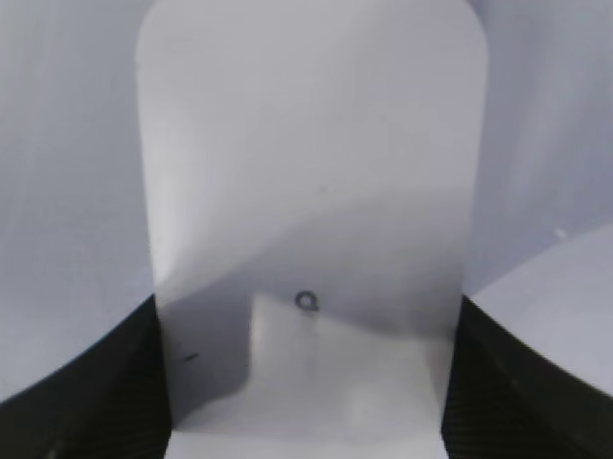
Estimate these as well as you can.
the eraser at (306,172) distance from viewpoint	8.6 centimetres
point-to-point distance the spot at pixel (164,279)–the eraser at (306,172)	3.6 centimetres
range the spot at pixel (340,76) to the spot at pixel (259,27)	1.6 centimetres
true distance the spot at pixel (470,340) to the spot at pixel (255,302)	4.2 centimetres
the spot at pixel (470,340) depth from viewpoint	9.0 centimetres
